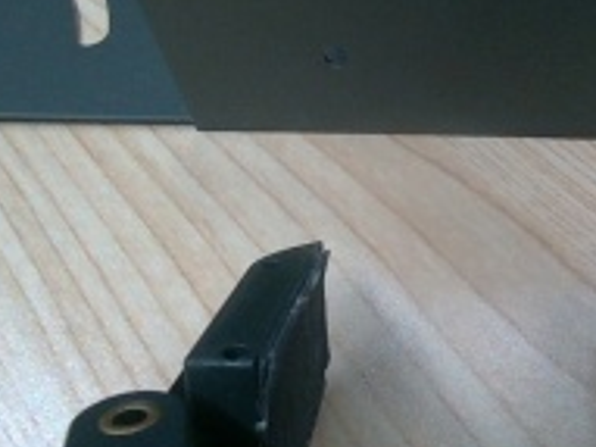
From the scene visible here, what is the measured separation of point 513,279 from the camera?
0.374ft

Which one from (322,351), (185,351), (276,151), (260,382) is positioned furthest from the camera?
(276,151)

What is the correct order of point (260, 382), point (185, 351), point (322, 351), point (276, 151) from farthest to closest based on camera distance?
point (276, 151)
point (185, 351)
point (322, 351)
point (260, 382)

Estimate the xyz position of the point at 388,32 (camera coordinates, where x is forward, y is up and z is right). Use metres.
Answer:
(0.116, 0.032, 0.016)

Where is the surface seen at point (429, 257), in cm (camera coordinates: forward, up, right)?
(12.0, -0.6, 2.4)

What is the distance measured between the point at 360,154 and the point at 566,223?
4.3cm

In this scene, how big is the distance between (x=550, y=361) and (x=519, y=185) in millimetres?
36

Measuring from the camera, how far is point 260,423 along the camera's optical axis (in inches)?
2.67

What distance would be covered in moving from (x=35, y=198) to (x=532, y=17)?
0.101m

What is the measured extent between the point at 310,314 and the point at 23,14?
5.11 inches

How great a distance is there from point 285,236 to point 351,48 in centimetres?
3.6

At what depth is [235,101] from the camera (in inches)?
5.42

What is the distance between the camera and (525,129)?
0.422 ft

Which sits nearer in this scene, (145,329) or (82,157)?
(145,329)

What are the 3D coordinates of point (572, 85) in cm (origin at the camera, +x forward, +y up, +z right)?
(11.8, 2.5, 5.0)

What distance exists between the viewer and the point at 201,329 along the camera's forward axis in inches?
4.76

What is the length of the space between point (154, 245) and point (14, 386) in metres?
0.033

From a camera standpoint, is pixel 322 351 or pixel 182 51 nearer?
pixel 322 351

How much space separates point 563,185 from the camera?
0.403 feet

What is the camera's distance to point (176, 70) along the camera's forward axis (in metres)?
0.134

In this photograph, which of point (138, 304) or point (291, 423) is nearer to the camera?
point (291, 423)

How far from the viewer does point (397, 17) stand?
113 millimetres

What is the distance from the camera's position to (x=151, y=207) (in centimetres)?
13.9
